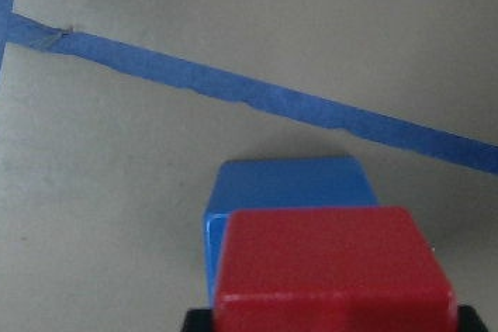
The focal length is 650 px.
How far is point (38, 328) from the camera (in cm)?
23.9
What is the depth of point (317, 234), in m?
0.162
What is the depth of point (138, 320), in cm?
23.9
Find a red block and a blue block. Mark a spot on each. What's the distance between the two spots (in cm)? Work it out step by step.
Red block: at (335, 300), depth ≈ 13.5 cm
Blue block: at (282, 183), depth ≈ 20.1 cm
Offset in the image plane ≈ 1.9 cm
Depth offset = 20.1 − 13.5 = 6.6 cm
Total distance = √(offset in the image plane² + depth offset²) = √(1.9² + 6.6²) = 6.9 cm
